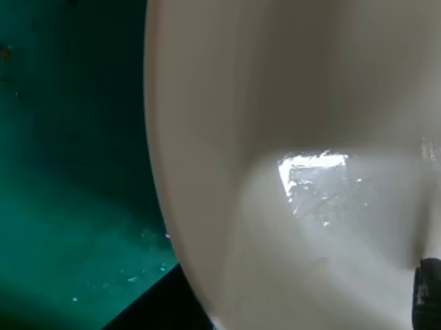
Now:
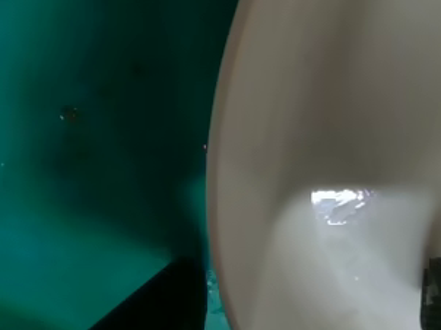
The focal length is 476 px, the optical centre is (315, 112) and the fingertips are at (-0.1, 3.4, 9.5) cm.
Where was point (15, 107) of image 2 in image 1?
out of view
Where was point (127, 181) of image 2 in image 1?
[79, 131]
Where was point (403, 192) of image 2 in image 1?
[379, 149]
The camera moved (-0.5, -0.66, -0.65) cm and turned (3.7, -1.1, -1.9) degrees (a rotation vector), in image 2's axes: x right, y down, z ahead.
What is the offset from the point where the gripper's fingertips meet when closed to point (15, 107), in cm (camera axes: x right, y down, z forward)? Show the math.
In image 1: out of view, so can't triangulate
Depth by eye ≈ 8.3 cm
Right of the camera = (x - centre x) × depth / focal length = (15 - 315) × 8.3 / 476 = -5.2 cm
Down from the camera = (y - centre y) × depth / focal length = (107 - 112) × 8.3 / 476 = -0.1 cm
From the fingertips = (right, down, depth) - fingertips = (-5.2, -0.1, 8.3) - (-0.1, 3.4, 9.5) = (-5.1, -3.5, -1.2) cm
Between the fingers? no
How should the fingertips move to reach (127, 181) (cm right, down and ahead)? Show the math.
In image 1: (79, 131)
Lens distortion: small
Without the rotation = (79, 131) rotated by (-3.7, 1.1, 1.9) degrees = (88, 154)
Shift in x = 88 - 127 = -39 px
Pixels from centre = 88 - 315 = -227 px
Depth = (focal length × move right - pixels from centre × move ahead) / shift = (476 × (-0.5) - (-227) × (-0.65)) / (-39) = (-238 - 147.55) / (-39) = -385.55 / (-39) = 9.9 cm
Right of the camera = (x - centre x) × depth / focal length = (127 - 315) × 9.9 / 476 = -3.9 cm
Down from the camera = (y - centre y) × depth / focal length = (181 - 112) × 9.9 / 476 = 1.4 cm
From the fingertips = (right, down, depth) - fingertips = (-3.9, 1.4, 9.9) - (-0.1, 3.4, 9.5) = (-3.8, -2.0, 0.4) cm
Between the fingers? maybe
